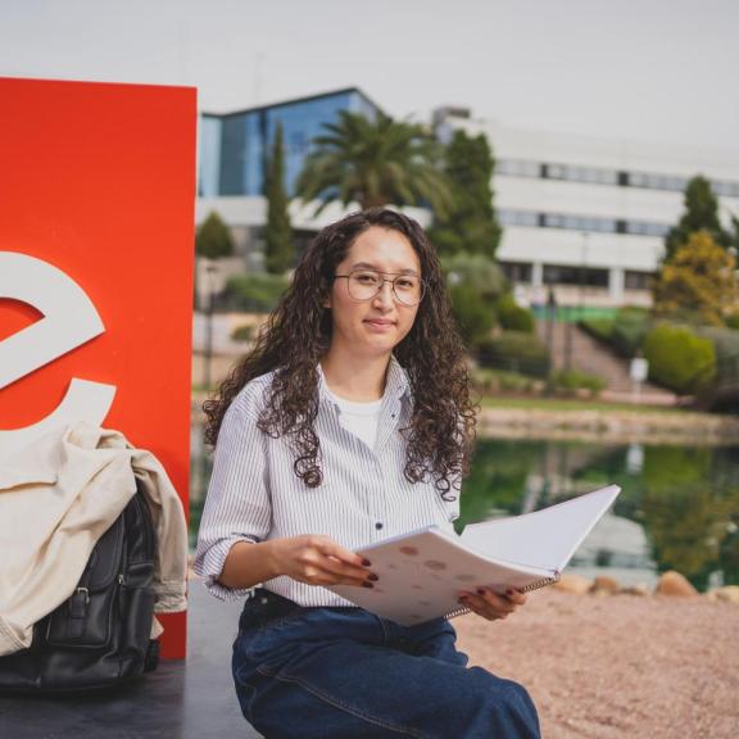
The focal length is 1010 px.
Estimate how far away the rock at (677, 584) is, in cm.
788.7
